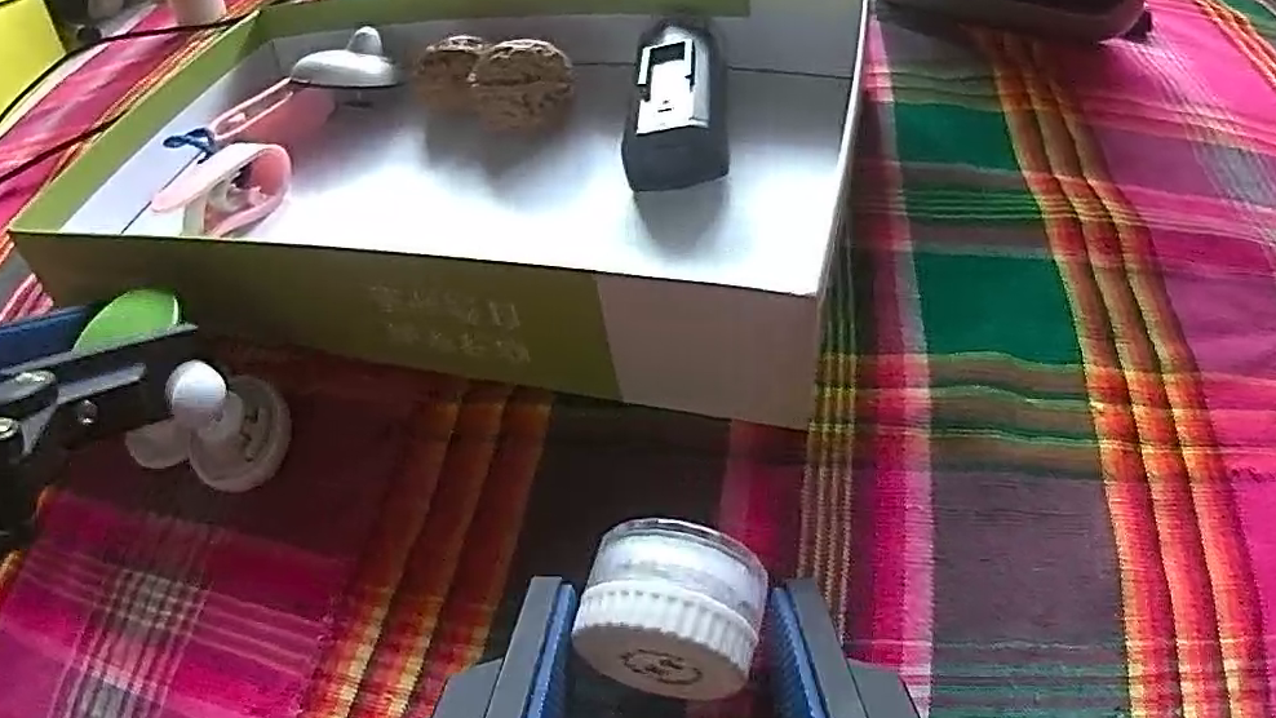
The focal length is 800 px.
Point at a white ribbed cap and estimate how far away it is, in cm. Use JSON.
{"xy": [667, 616], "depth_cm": 10.4}
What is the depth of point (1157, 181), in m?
0.198
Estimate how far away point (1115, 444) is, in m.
0.143
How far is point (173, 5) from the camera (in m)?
0.365
